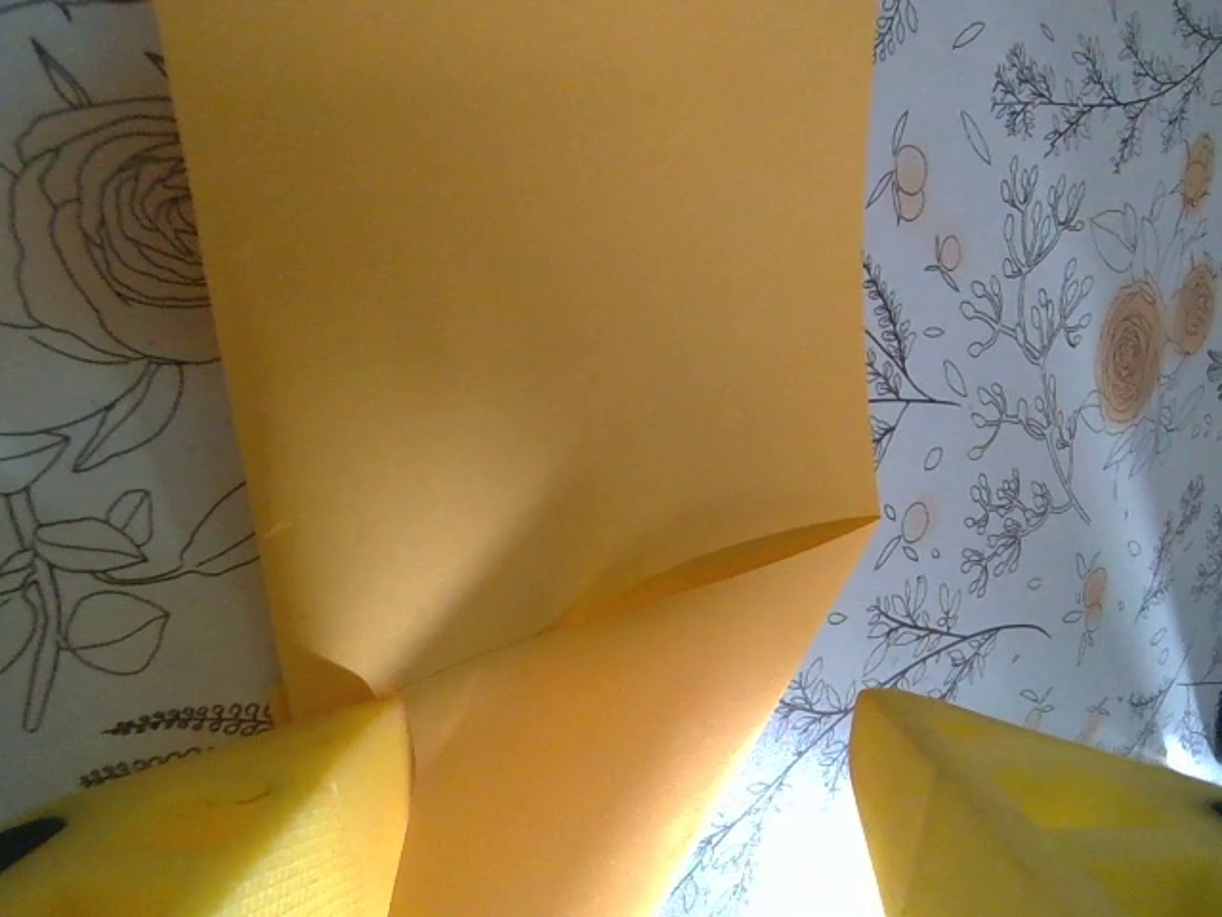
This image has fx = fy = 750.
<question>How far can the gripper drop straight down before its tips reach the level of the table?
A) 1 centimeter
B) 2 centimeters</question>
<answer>B</answer>
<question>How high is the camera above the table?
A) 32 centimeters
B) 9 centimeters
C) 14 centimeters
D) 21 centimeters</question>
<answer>B</answer>
